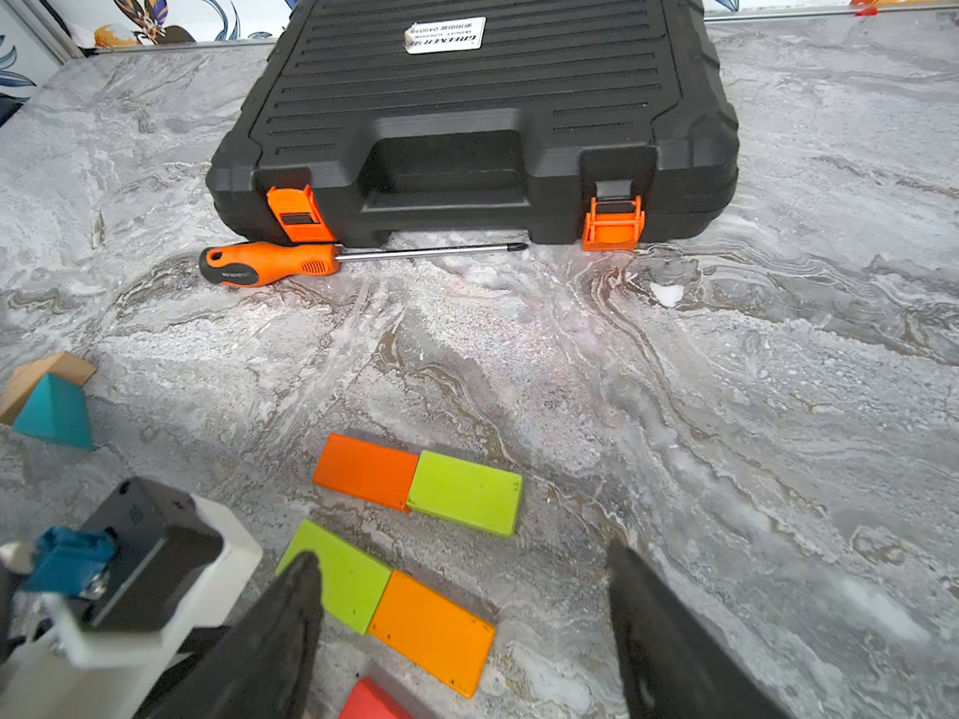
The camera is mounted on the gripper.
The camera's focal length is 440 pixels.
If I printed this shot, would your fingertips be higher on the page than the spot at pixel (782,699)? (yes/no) yes
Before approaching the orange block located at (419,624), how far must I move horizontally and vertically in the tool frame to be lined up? 2.5 centimetres left, then 13.1 centimetres down
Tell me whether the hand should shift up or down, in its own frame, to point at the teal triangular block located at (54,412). down
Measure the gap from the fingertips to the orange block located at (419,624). 15.1 centimetres
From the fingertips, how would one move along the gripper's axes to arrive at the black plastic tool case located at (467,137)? 0.3 centimetres left, then 6.1 centimetres up, then 26.7 centimetres forward
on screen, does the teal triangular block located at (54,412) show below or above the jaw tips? above
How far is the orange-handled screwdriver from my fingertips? 30.9 centimetres
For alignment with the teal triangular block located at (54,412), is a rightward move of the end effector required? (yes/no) no
